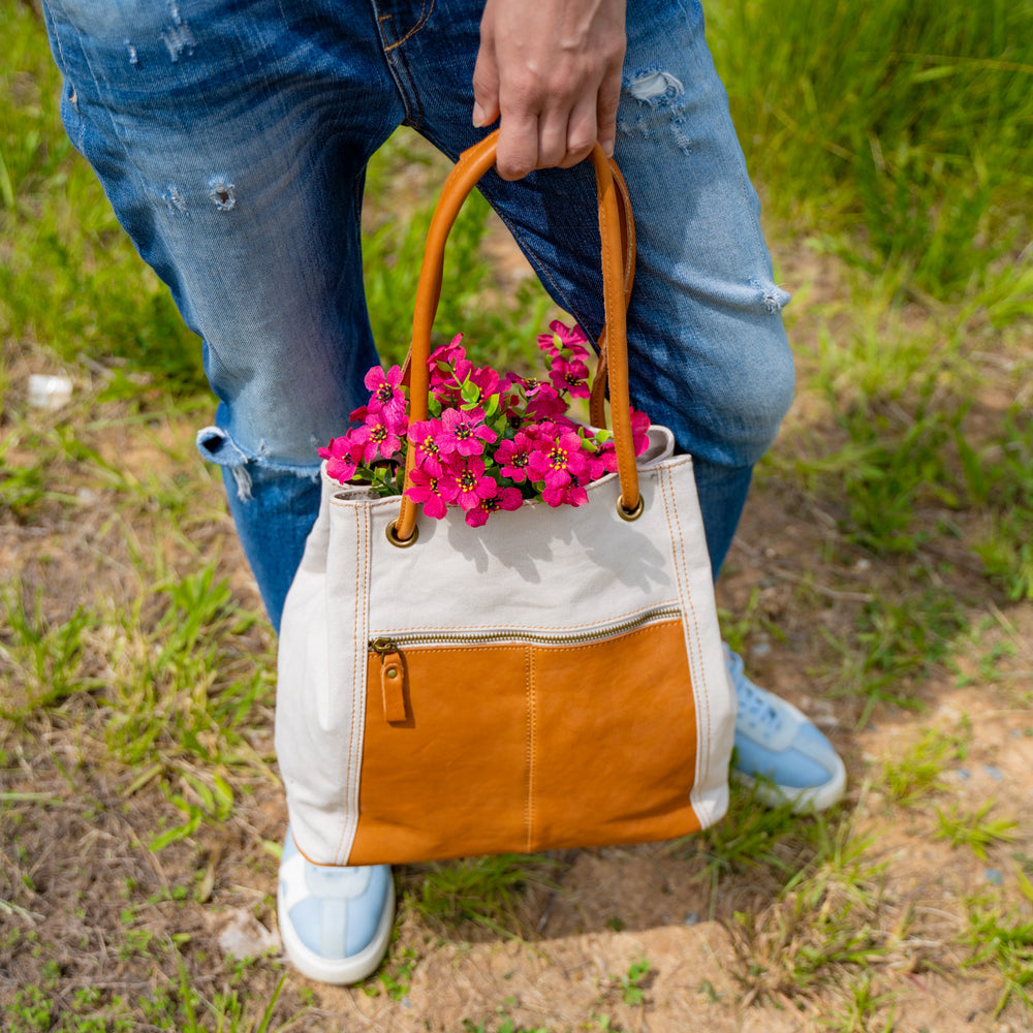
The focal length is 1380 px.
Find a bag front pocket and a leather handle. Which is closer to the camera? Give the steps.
Bag front pocket: pixel (528, 744), depth ~ 90.9 cm
Leather handle: pixel (609, 291), depth ~ 82.2 cm
Depths: 82.2 < 90.9
Answer: leather handle
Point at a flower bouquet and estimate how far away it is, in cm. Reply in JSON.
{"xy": [480, 435], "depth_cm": 82.2}
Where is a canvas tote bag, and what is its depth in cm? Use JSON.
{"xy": [508, 648], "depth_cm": 88.3}
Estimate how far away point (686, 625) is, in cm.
90.7
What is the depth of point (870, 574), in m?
1.38
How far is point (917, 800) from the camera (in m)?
1.19
